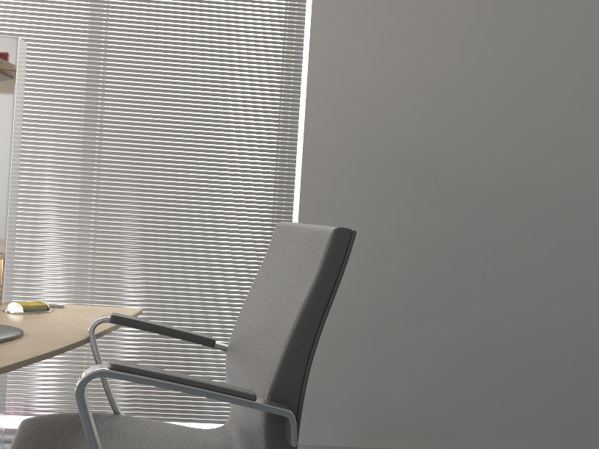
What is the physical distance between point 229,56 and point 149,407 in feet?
5.40

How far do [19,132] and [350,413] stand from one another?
183cm

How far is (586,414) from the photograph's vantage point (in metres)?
3.01

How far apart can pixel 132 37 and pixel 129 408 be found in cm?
169

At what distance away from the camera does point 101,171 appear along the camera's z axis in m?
2.98

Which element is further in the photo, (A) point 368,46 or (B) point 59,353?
(A) point 368,46

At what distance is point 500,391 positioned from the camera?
299 cm

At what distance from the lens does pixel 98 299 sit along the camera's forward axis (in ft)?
9.81

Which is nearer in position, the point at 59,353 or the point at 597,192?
the point at 59,353

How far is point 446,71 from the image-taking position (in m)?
2.96

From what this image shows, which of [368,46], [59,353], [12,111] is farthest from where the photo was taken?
[368,46]

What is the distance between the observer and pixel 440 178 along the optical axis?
2.97 metres

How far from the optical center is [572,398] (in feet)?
9.85

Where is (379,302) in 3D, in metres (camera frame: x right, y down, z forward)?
(0.37, 0.36, 2.96)

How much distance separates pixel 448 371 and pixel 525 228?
29.5 inches

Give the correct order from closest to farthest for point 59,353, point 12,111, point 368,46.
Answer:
point 59,353
point 12,111
point 368,46

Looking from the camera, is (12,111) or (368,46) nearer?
(12,111)

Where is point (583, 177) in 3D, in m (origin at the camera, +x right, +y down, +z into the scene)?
(1.32, -0.22, 2.99)

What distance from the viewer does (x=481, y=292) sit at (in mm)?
2980

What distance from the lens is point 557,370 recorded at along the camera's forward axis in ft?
9.84

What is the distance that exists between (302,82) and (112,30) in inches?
35.1

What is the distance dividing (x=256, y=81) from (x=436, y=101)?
831mm

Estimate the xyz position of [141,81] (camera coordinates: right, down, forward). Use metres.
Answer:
(-0.72, -0.65, 2.98)
